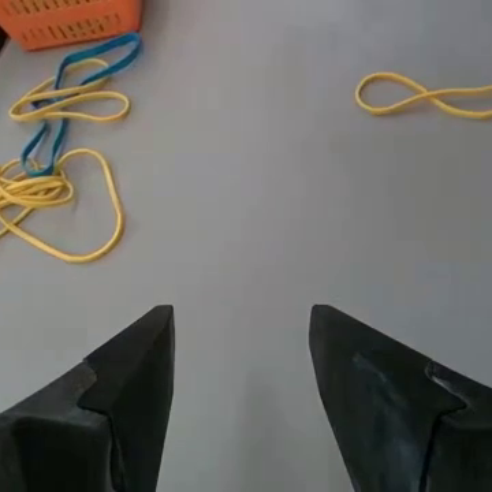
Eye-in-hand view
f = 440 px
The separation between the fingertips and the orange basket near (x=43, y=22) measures 11.4 inches.
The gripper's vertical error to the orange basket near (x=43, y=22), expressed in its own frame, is 3.9 inches up.
